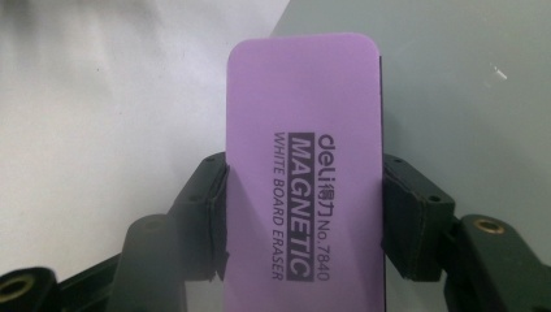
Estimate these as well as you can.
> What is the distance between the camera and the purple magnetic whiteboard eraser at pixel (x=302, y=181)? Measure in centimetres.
around 7.8 cm
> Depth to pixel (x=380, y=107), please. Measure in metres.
around 0.079 m
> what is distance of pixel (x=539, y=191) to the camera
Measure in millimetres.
around 80 mm
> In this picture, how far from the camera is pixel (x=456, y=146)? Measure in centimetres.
around 9.7 cm
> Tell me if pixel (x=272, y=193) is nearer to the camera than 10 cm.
yes
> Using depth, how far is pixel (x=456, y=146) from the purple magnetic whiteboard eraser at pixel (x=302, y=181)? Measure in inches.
around 2.3 in
